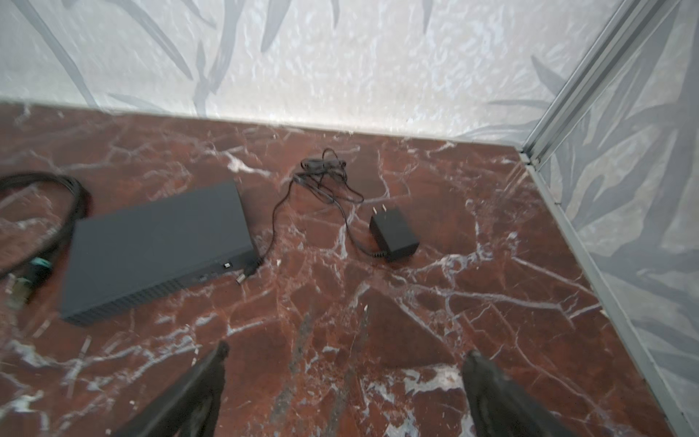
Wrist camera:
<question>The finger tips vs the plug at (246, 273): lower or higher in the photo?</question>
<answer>Lower.</answer>
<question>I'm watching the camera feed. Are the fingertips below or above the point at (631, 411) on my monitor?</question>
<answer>Above.</answer>
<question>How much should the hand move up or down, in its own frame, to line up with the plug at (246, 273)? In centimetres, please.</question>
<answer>7.2 cm down.</answer>
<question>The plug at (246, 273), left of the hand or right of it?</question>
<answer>Left.</answer>
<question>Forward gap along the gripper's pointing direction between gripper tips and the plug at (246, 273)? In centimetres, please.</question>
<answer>~14.2 cm.</answer>
